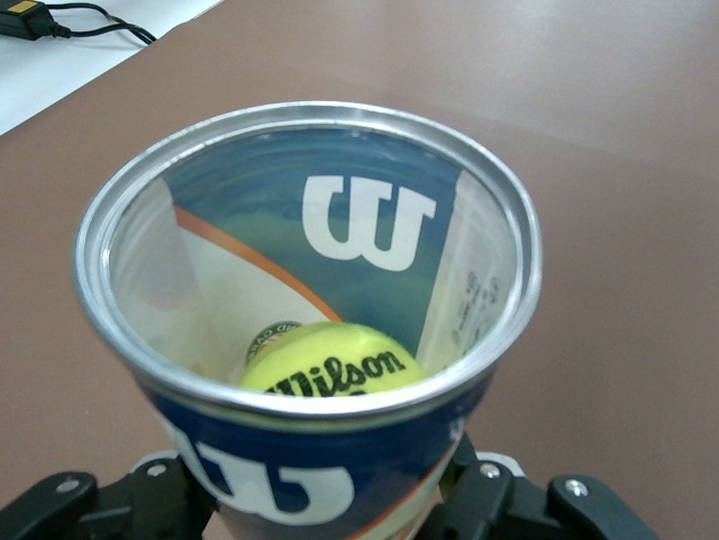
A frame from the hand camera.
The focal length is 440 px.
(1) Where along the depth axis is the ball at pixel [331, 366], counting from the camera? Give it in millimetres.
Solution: Approximately 140 mm.
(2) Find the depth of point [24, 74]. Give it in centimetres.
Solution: Approximately 49.8 cm.
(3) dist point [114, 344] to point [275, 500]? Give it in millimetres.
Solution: Approximately 44 mm.
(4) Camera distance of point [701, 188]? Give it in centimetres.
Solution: Approximately 38.9 cm.
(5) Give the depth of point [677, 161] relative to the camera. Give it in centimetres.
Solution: Approximately 41.2 cm.
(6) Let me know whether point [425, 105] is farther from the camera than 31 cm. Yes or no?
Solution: Yes.
